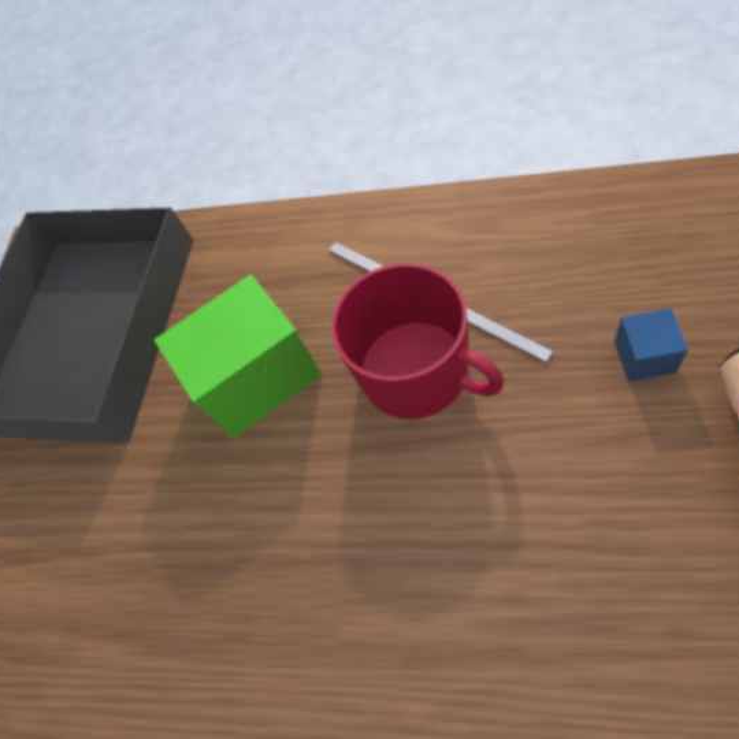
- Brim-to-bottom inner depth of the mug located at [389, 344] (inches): 3 inches
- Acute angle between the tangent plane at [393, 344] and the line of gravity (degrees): 90°
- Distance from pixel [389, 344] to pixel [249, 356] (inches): 4 inches
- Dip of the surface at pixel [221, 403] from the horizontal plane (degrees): 90°
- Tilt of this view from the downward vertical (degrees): 30°
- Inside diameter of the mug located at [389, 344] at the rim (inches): 3 inches
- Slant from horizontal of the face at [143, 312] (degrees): 90°
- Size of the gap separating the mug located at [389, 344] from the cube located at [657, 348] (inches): 4 inches
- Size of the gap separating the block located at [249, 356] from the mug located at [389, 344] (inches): 1 inch
